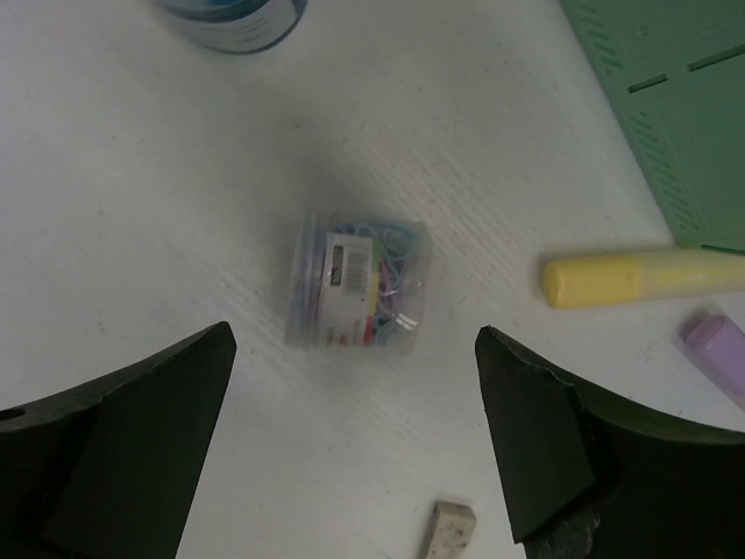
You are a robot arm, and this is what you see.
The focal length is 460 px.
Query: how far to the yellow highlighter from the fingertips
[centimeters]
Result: 15.5
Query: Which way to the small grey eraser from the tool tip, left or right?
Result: right
